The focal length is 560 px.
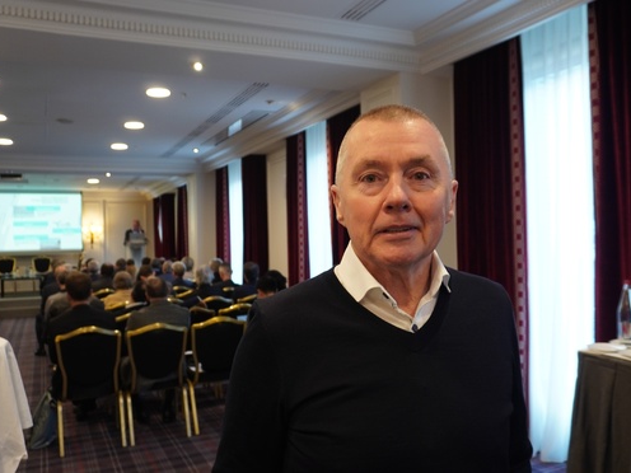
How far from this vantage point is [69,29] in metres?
3.47

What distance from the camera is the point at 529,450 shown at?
1.20 m

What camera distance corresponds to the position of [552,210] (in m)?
3.88

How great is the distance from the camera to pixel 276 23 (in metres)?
3.92

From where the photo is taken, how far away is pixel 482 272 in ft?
14.3

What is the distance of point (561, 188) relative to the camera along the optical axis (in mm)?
3800

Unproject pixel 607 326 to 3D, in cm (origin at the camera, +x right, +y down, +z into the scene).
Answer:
(175, 54, 342)

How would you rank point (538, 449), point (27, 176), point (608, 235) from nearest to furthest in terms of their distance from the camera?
point (608, 235) < point (538, 449) < point (27, 176)

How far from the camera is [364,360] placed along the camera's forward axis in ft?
3.20

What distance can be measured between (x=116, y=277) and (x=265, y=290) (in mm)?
2487

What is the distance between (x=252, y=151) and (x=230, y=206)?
1.89 meters

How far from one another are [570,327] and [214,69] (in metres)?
3.16

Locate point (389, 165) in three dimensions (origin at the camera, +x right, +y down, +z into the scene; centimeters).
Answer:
(13, -13, 101)

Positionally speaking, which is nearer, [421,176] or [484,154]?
[421,176]

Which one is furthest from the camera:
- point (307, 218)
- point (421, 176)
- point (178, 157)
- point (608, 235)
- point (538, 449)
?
point (178, 157)

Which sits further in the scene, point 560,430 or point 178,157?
point 178,157

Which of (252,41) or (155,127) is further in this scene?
(155,127)

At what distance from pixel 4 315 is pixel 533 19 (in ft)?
38.8

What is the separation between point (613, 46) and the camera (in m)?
3.30

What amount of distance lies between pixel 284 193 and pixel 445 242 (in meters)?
4.14

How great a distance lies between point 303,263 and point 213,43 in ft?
12.2

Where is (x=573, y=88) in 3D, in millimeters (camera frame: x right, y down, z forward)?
(1668, -960, 3687)

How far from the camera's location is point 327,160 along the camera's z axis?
6.40 meters
